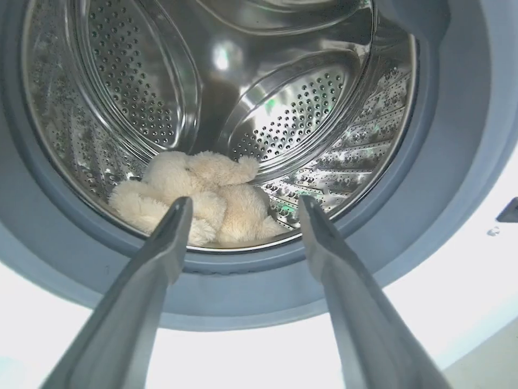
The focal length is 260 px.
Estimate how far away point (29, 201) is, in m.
0.186
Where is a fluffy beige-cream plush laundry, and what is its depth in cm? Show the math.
Location: (204, 177)
Edge pixels: (110, 197), (267, 199)
Size in pixels = √((267 - 110)² + (199 - 197)²) = 157 px
Actual size ≈ 21.7 cm
Distance = focal length · actual size / size in pixels = 260 · 21.7 / 157 = 35.9 cm
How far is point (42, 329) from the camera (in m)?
0.236
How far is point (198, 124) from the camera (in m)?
0.509
